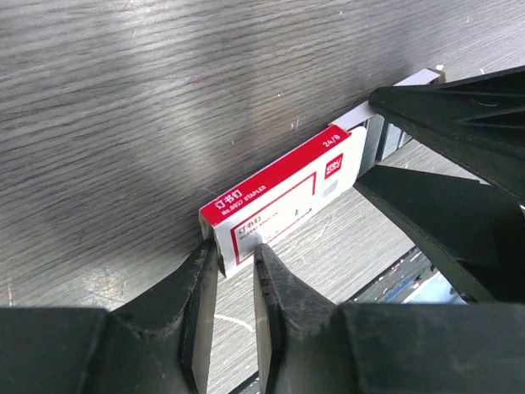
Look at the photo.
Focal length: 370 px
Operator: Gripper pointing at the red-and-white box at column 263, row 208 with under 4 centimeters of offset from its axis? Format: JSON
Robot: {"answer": true}
